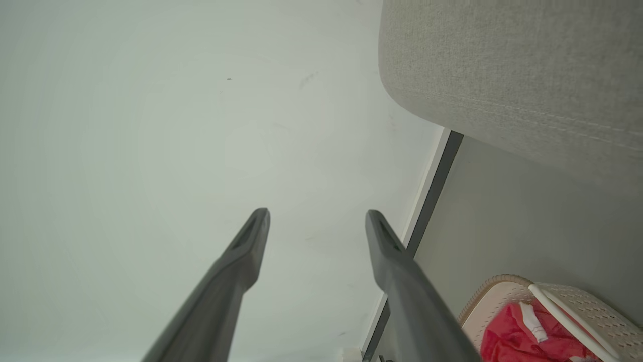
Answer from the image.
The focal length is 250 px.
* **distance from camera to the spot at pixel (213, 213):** 0.66 meters
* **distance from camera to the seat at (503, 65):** 0.17 meters
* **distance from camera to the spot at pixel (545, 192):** 0.43 meters
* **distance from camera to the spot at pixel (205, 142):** 0.57 meters
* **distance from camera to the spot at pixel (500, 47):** 0.16 meters
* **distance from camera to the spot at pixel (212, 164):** 0.60 meters
